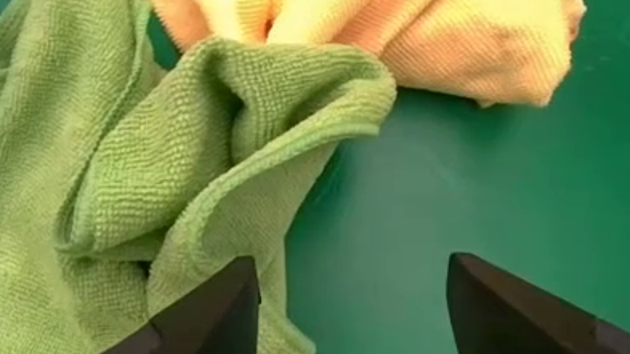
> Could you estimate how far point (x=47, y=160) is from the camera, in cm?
20.1 cm
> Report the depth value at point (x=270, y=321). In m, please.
0.177 m
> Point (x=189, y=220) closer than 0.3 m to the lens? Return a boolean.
True
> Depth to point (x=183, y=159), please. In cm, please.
15.9 cm
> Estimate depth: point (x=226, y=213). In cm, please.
15.9 cm
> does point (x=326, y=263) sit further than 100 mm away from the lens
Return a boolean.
True
